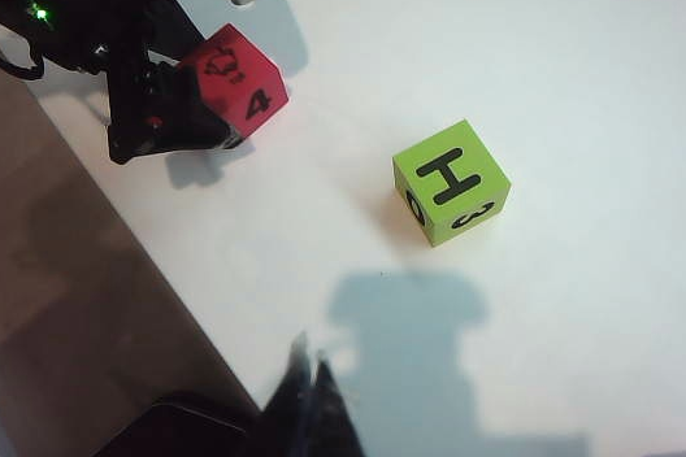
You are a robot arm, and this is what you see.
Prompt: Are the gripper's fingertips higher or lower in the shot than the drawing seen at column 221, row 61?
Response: lower

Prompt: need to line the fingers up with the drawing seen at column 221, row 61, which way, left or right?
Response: left

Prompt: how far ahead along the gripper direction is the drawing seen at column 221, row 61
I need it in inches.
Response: 11.7

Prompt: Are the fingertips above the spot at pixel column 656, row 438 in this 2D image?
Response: yes

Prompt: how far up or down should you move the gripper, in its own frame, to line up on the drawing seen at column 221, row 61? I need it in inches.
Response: down by 3.0

